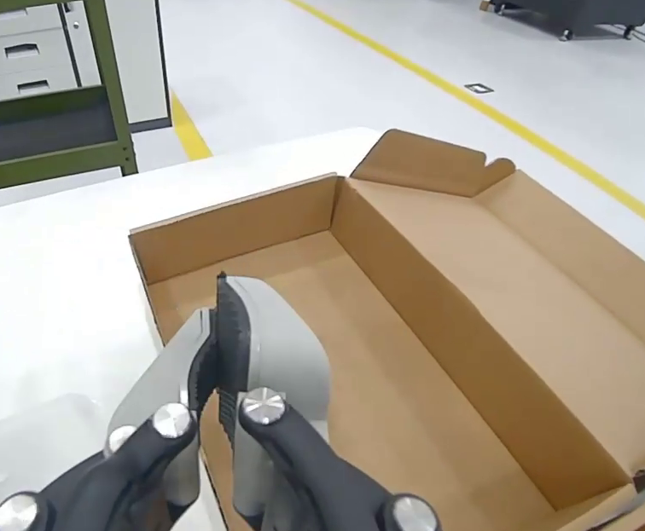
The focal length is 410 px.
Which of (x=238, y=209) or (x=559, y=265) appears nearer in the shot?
(x=238, y=209)

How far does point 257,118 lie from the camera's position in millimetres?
1934

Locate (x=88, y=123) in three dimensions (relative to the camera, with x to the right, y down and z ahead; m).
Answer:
(-0.585, -0.363, 0.954)

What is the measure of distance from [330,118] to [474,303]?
1799 mm

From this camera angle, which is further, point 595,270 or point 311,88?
point 311,88

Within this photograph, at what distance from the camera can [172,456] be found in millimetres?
74

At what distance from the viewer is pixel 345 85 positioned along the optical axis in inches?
87.73

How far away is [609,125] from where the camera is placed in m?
2.113

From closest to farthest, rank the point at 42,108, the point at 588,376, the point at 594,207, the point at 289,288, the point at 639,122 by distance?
the point at 588,376, the point at 289,288, the point at 42,108, the point at 594,207, the point at 639,122

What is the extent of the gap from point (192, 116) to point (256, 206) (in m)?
1.766

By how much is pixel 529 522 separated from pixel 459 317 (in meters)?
0.140

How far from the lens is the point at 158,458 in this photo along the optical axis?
72 millimetres

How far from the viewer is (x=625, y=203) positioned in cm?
166.4

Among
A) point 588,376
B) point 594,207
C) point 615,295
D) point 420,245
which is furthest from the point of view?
point 594,207

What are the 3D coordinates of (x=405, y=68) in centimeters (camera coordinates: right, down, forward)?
(43.5, -107.5, 244.2)

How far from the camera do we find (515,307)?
1.088 ft

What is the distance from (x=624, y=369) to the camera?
0.342 metres

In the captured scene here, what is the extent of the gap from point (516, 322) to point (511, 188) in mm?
257

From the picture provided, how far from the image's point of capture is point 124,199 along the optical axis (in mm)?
465

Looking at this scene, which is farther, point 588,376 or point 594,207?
point 594,207

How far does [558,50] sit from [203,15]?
7.702ft

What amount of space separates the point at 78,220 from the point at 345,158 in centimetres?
34.1

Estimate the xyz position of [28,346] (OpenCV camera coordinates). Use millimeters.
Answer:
(-261, 70, 313)
